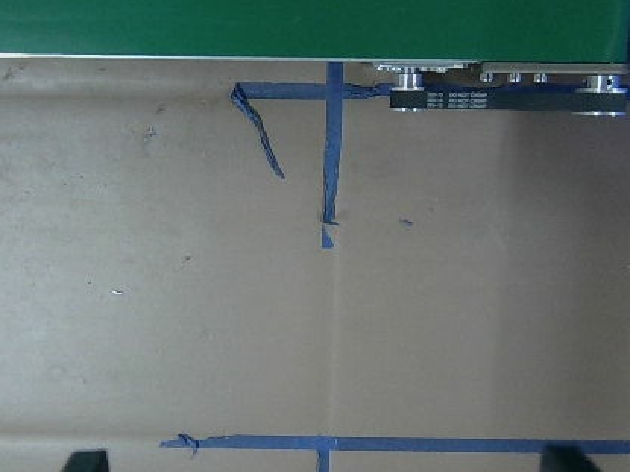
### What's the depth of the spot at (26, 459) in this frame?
48.8cm

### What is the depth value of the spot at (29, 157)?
44.3cm

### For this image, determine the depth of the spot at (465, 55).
37.2cm

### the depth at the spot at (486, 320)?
47.8cm

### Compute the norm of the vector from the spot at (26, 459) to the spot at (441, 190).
34.0cm

